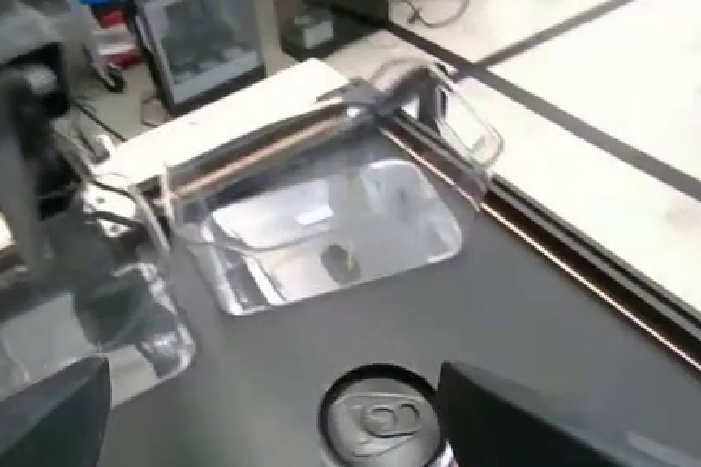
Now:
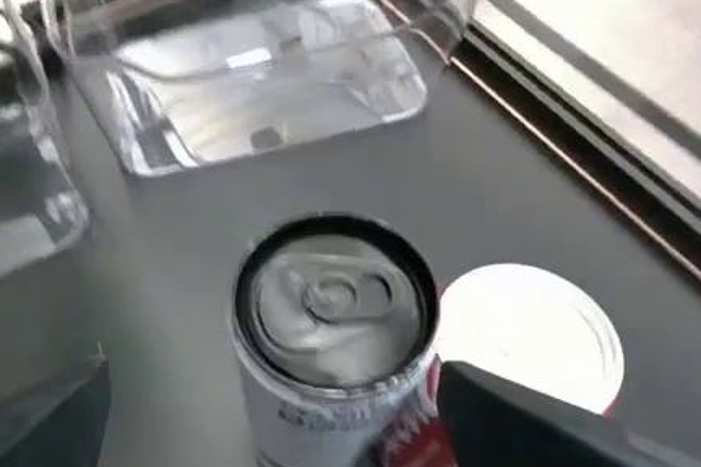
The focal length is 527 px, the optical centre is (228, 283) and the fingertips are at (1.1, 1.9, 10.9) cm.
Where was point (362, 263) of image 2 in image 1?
[398, 397]
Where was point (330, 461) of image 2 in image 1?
out of view
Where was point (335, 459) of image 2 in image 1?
out of view
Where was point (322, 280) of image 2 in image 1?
[373, 409]
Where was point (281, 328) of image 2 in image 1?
[349, 439]
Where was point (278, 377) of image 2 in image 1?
out of view
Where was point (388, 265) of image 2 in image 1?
[416, 396]
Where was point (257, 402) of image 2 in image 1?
out of view
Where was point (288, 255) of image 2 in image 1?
[352, 392]
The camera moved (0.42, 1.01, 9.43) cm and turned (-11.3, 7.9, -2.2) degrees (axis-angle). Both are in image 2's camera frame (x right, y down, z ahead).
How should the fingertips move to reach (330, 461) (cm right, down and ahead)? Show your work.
Same point in image 1: out of view, so can't triangulate
Depth ≈ 19.5 cm
Right of the camera = (x − centre x) × depth / focal length = (330 − 228) × 19.5 / 527 = 3.8 cm
Down from the camera = (y − centre y) × depth / focal length = (461 − 283) × 19.5 / 527 = 6.6 cm
From the fingertips = (right, down, depth) − fingertips = (3.8, 6.6, 19.5) − (1.1, 1.9, 10.9) = (2.7, 4.7, 8.6) cm
If I closed now, would that point be between the fingertips? no
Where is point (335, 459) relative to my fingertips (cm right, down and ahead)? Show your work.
Same point in image 1: out of view, so can't triangulate
Depth ≈ 19.3 cm
Right of the camera = (x − centre x) × depth / focal length = (335 − 228) × 19.3 / 527 = 3.9 cm
Down from the camera = (y − centre y) × depth / focal length = (459 − 283) × 19.3 / 527 = 6.4 cm
From the fingertips = (right, down, depth) − fingertips = (3.9, 6.4, 19.3) − (1.1, 1.9, 10.9) = (2.8, 4.5, 8.4) cm
If I closed now, would that point be between the fingertips? no
